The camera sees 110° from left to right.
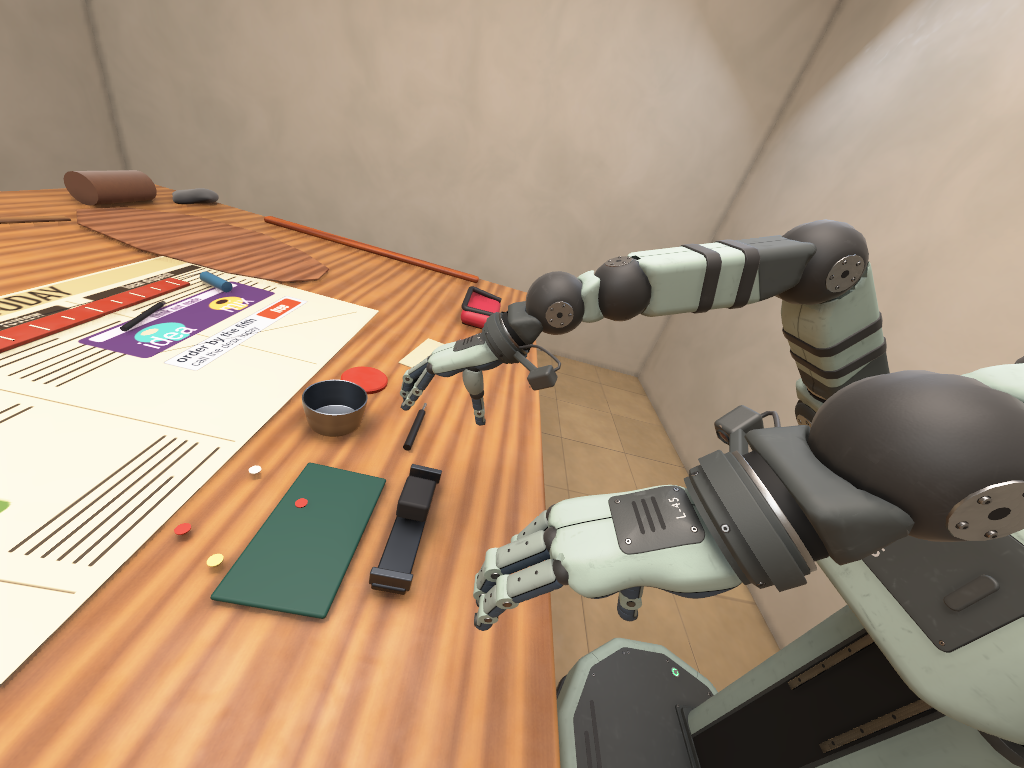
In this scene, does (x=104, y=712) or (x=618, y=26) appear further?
(x=618, y=26)

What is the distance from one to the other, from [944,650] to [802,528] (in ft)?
1.37

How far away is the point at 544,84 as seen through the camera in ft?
7.00

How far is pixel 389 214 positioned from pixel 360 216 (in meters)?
0.21

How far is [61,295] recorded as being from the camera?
0.78 meters

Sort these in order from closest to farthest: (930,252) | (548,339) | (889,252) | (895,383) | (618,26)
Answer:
(895,383) → (930,252) → (889,252) → (618,26) → (548,339)

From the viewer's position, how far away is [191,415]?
0.61 metres

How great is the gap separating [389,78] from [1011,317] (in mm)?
2908

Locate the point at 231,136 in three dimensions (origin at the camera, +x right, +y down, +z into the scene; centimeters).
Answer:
(-181.1, -159.8, 232.1)

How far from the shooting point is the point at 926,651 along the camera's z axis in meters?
0.37

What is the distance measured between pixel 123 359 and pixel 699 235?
2941 mm

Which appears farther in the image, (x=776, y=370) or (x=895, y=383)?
(x=776, y=370)

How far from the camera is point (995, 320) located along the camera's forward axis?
3.361 feet

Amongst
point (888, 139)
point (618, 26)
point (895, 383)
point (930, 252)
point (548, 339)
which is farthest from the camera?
point (548, 339)

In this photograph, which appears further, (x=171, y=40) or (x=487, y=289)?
(x=171, y=40)

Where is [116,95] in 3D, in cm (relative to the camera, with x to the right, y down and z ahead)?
(-245.4, -179.0, 223.1)

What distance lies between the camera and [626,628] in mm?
1279

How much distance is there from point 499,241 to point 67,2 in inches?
102.94

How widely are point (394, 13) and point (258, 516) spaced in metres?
2.71

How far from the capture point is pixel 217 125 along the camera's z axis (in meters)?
2.29

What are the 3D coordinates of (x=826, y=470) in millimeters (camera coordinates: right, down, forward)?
(135, 37, 155)

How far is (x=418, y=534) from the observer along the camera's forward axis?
20.83 inches

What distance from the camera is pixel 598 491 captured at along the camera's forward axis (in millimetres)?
1819
